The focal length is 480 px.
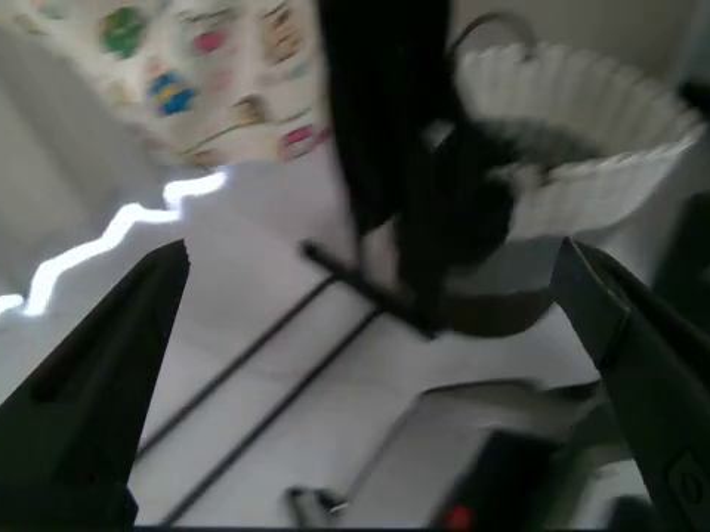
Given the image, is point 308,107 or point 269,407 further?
point 269,407

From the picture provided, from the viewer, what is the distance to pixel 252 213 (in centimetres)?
130.7

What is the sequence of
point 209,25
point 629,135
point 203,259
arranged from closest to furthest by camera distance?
point 209,25 < point 629,135 < point 203,259

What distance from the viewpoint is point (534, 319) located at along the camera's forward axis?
100.4cm

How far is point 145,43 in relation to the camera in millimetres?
419

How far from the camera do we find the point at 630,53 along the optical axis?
1.399 meters

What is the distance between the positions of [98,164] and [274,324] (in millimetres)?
604

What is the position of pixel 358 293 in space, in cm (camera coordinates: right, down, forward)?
(0.6, 6.3, 112.0)

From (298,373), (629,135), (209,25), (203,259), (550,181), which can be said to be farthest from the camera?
(203,259)

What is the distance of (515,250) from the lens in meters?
0.802

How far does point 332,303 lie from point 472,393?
46.8cm

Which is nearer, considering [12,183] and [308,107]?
[308,107]

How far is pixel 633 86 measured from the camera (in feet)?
2.632

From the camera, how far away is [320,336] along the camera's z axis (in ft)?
3.450

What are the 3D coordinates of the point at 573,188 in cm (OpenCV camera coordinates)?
(30.5, -10.9, 69.5)

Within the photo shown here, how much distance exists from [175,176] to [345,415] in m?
0.834

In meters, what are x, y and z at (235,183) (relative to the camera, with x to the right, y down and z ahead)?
(-0.346, -0.237, 1.384)

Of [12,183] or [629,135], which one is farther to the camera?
[12,183]

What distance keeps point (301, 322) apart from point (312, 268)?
162mm

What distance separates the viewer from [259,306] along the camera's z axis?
43.82 inches

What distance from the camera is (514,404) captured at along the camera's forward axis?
27.63 inches

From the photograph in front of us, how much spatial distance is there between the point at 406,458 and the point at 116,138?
39.80 inches

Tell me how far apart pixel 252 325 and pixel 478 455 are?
600 mm
